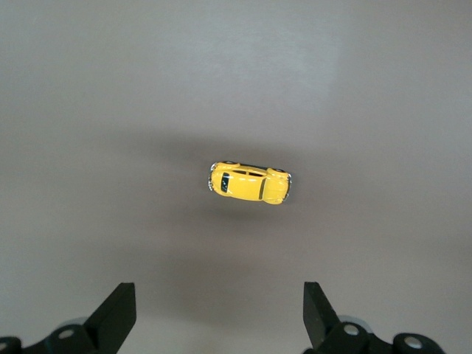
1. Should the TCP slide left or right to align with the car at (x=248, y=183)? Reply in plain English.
Right, as far as I can tell.
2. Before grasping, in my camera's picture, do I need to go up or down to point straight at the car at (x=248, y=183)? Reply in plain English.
Move the hand up.
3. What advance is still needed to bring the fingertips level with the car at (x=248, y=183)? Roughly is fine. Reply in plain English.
That'd be 21 cm.
